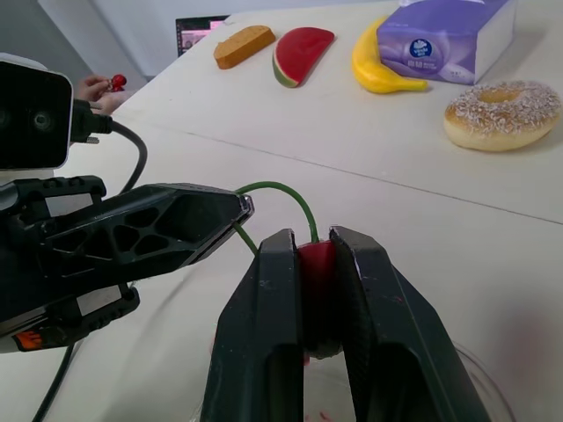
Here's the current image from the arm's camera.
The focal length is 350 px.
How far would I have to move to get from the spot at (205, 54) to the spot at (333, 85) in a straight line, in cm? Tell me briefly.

Close to 35.6 cm.

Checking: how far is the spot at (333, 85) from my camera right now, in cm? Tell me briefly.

It's 46.0 cm away.

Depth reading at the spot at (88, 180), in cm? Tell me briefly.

Somewhere near 13.8 cm.

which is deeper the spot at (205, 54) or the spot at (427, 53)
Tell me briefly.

The spot at (205, 54), by depth.

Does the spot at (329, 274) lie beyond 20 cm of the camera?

nope

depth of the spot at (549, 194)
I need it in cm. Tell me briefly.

26.2 cm, roughly.

